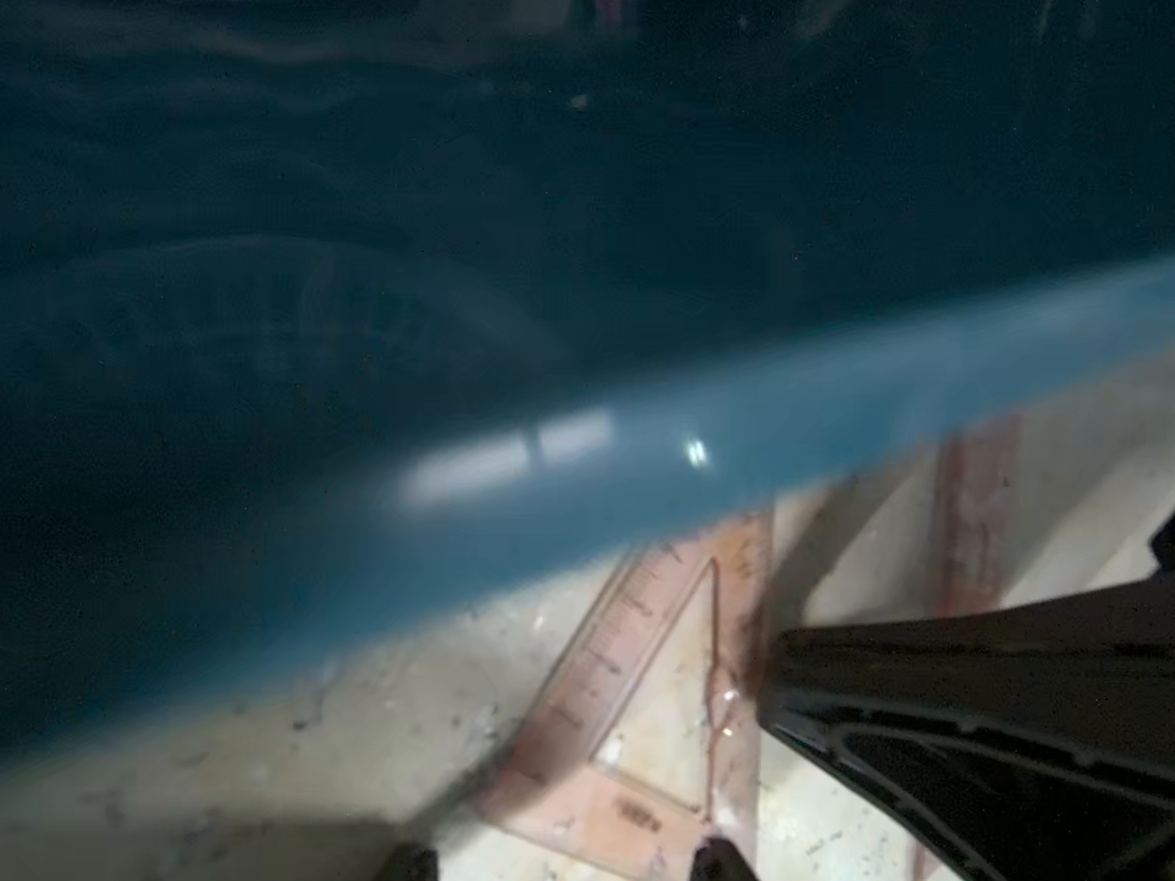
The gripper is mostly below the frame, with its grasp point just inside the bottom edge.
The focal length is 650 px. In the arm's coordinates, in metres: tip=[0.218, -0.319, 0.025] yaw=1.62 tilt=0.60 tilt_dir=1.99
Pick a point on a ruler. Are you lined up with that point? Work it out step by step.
Ruler: pixel (555, 796)
Going straight down, the gripper lands at: (526, 807)
Gap right in the picture ≈ 0.005 m
Gap up in the picture ≈ 0.000 m
Picture right, in the arm's axes = (cos(yaw), sin(yaw)) = (cos(1.62), sin(1.62)) = (-0.049, 0.999)
Picture up, in the arm's axes = (-sin(yaw), cos(yaw)) = (-0.999, -0.049)
Move = gap right × picture right + gap up × picture up = 0.005 × (-0.049, 0.999) + 0.000 × (-0.999, -0.049) = (0.000, 0.005) m
Target = tip + move = (0.218, -0.319) + (0.000, 0.005) = (0.218, -0.314) m
Length of the move = √(0.000² + 0.005²) = 0.005 m
Lined up (within 0.02 m)? 0.005 < 0.02, so yes
